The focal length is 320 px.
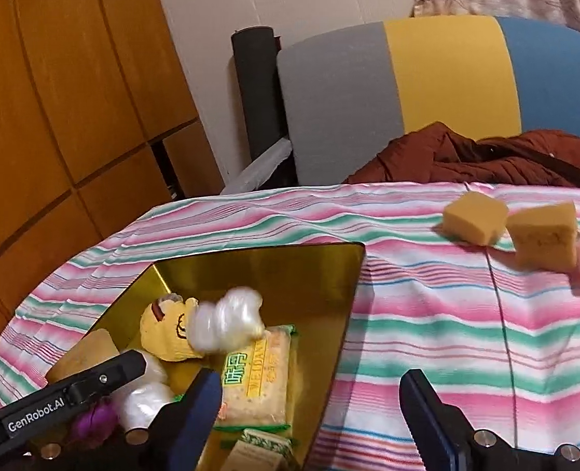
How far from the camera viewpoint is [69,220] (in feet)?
2.515

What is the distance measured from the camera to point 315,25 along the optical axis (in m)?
1.049

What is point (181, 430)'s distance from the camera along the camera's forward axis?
0.240 feet

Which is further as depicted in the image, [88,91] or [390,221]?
[88,91]

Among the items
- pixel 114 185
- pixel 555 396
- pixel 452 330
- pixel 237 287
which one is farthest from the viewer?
pixel 114 185

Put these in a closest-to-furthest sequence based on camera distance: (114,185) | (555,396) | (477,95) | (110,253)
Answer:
(555,396)
(110,253)
(477,95)
(114,185)

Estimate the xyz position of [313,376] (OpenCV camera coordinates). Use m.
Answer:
(0.017, 0.105, 0.222)

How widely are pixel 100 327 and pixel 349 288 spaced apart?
0.270 meters

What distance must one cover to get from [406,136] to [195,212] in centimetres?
44.9

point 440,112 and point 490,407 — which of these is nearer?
point 490,407

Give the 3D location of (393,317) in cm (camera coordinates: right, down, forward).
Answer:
(8.5, 6.6, 24.6)

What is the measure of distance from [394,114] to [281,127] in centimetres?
42.6

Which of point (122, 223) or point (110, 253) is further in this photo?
point (122, 223)

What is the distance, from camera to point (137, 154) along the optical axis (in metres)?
1.035

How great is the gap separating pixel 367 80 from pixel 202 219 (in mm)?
674

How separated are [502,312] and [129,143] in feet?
3.776

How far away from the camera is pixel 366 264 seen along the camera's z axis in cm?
25.2

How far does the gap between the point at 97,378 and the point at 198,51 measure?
4.766 ft

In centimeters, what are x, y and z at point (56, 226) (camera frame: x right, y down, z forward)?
(-65.3, -5.6, 72.2)

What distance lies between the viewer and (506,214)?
0.899ft

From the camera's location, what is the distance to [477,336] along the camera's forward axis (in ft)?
0.657

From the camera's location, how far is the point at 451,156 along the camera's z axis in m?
0.569

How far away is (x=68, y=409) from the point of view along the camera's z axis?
10.8cm
